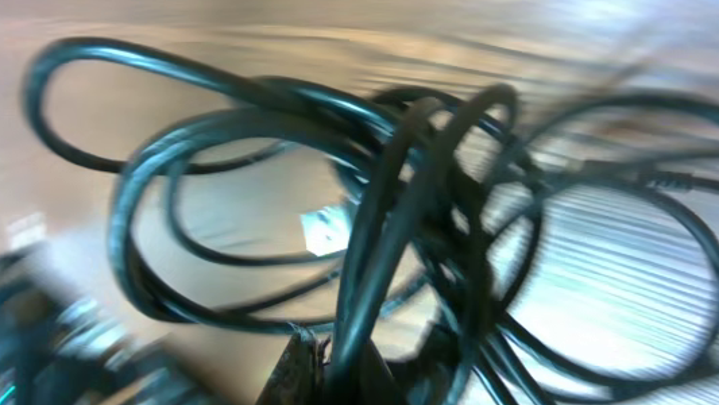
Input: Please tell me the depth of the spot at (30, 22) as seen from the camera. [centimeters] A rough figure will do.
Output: 46 cm
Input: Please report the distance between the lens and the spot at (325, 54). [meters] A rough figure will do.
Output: 0.25 m
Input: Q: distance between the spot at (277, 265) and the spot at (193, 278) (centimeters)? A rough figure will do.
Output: 13 cm
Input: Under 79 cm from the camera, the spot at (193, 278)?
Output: Yes
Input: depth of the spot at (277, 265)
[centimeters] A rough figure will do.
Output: 34 cm
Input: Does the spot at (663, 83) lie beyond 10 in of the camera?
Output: No
